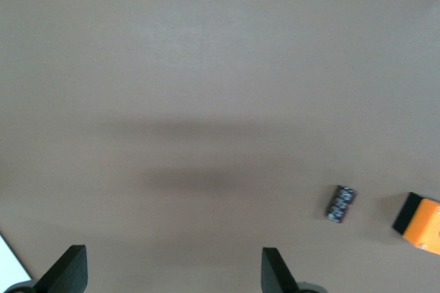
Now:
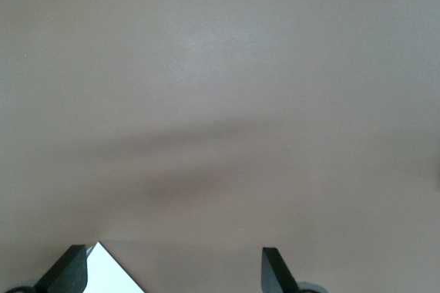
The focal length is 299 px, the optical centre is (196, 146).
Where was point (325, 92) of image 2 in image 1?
[219, 105]
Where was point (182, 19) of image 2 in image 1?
[88, 6]
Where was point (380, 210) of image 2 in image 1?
[257, 227]
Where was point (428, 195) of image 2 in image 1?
[304, 221]
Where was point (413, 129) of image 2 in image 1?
[298, 156]
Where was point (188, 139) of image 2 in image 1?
[81, 125]
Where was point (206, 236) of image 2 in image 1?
[88, 221]
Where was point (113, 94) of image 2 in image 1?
[12, 66]
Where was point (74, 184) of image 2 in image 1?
out of view
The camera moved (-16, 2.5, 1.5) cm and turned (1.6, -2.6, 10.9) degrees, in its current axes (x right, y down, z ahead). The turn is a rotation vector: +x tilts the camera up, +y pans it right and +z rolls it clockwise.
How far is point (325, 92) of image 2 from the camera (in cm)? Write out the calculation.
Same point in image 1: (219, 105)
Lens distortion: small
Corrected for the turn = (219, 105) rotated by (-1.6, 2.6, -10.9) degrees = (225, 108)
Shift in x = 225 - 325 = -100 px
Pixels from centre = 225 - 196 = 29 px
Depth = (focal length * move right - pixels from centre * move ahead) / shift = (299 * (-16) - 29 * 1.5) / (-100) = (-4784 - 43.5) / (-100) = -4827.5 / (-100) = 48.3 cm
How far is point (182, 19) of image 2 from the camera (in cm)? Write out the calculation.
Same point in image 1: (88, 6)
Lens distortion: small
Corrected for the turn = (88, 6) rotated by (-1.6, 2.6, -10.9) degrees = (81, 39)
Shift in x = 81 - 182 = -101 px
Pixels from centre = 81 - 196 = -115 px
Depth = (focal length * move right - pixels from centre * move ahead) / shift = (299 * (-16) - (-115) * 1.5) / (-101) = (-4784 - (-172.5)) / (-101) = -4611.5 / (-101) = 45.7 cm
